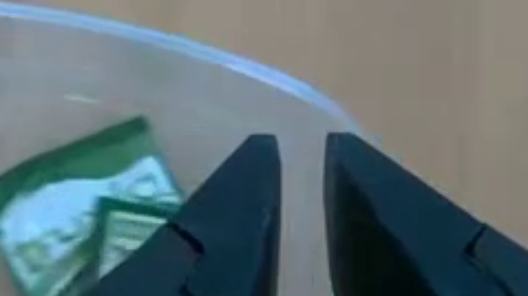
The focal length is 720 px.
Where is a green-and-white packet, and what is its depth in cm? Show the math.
Location: (36, 202)
Endpoints: (4, 253), (169, 173)
Size in pixels = √((169 − 4)² + (253 − 173)²) = 183 px
Actual size ≈ 4.6 cm
Depth = focal length × actual size / size in pixels = 720 × 4.6 / 183 = 18.1 cm
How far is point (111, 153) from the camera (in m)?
0.193
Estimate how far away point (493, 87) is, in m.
0.222
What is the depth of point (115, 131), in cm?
19.8
